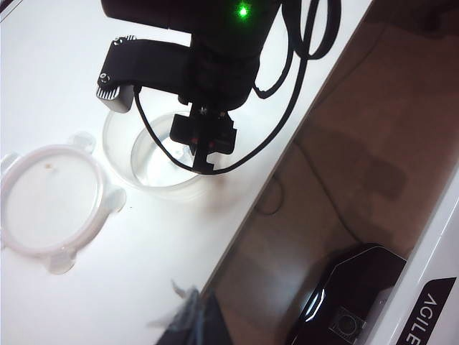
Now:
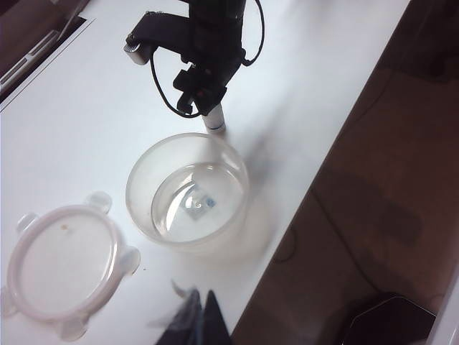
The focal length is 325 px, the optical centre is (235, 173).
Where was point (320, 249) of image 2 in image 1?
[306, 202]
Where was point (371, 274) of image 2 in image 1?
[353, 225]
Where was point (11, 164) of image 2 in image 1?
out of view
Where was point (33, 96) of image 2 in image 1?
[10, 34]
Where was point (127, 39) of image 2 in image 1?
moved
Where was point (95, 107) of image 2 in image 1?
[75, 45]
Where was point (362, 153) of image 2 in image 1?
[352, 109]
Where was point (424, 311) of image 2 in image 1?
[401, 259]
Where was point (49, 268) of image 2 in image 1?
[35, 206]
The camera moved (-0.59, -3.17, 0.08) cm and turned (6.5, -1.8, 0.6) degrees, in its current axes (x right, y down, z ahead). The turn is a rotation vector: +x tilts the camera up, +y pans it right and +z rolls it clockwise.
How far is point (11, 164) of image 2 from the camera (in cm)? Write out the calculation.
Same point in image 1: out of view, so can't triangulate
Depth ≈ 54.3 cm
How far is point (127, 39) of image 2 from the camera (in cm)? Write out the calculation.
Same point in image 1: it moved, so can't triangulate
Depth ≈ 37.4 cm
